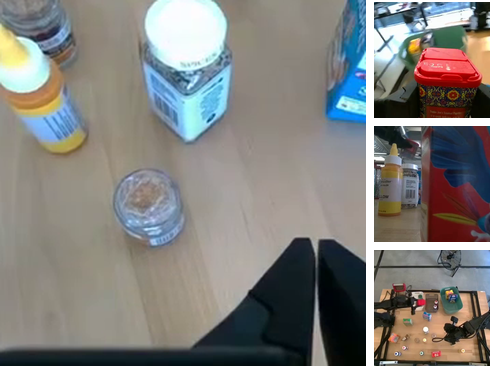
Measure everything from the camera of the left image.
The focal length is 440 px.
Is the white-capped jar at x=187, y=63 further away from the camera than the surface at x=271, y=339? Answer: Yep
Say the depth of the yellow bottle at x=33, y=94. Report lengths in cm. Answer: 26.9 centimeters
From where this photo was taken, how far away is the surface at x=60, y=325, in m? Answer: 0.303 meters
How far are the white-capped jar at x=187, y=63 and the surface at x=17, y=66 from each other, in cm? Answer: 8.8 centimeters
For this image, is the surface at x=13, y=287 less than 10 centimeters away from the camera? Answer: Nope
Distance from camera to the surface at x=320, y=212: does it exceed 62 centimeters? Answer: Nope
